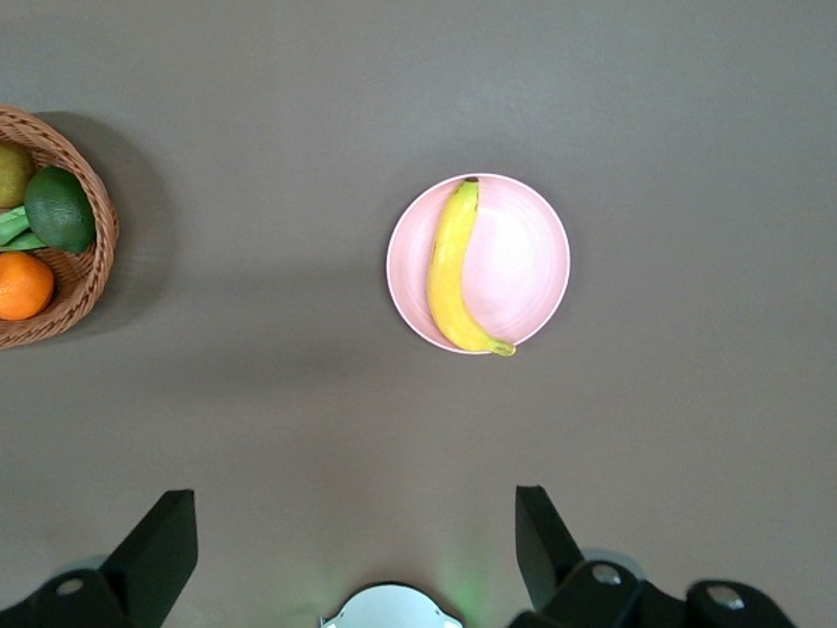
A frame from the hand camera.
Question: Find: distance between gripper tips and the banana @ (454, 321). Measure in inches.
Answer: About 17.0 in from the banana @ (454, 321).

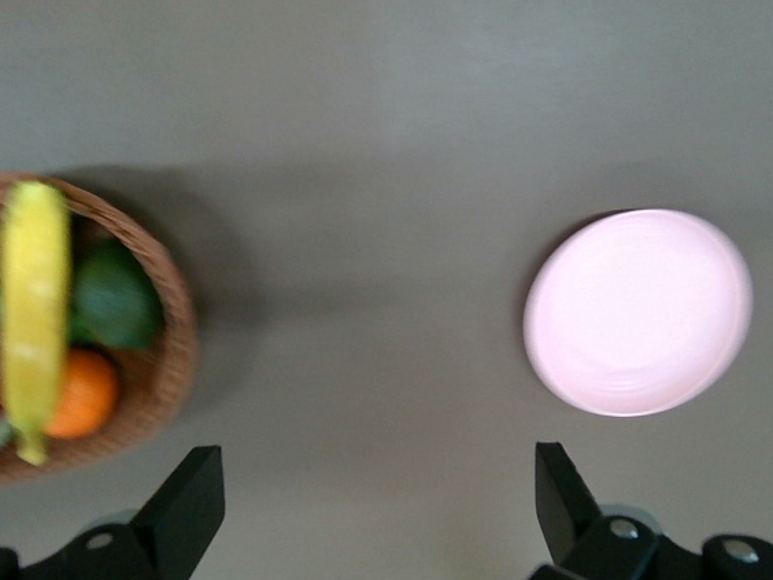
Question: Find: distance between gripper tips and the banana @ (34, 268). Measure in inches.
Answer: About 13.1 in from the banana @ (34, 268).

